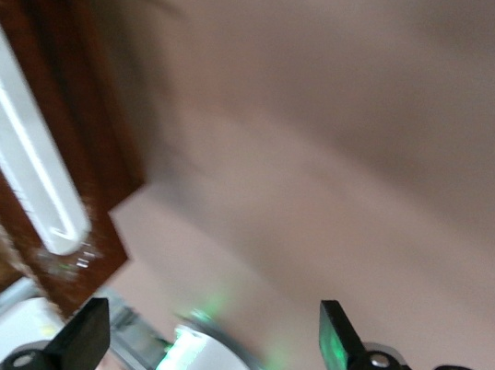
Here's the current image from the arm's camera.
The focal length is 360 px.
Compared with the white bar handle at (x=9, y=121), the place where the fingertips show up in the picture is lower.
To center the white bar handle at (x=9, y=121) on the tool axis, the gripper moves 0.146 m to the left and 0.073 m up.
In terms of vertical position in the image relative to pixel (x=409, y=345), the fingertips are further up.
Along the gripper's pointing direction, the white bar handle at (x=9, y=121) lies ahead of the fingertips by 0.097 m.
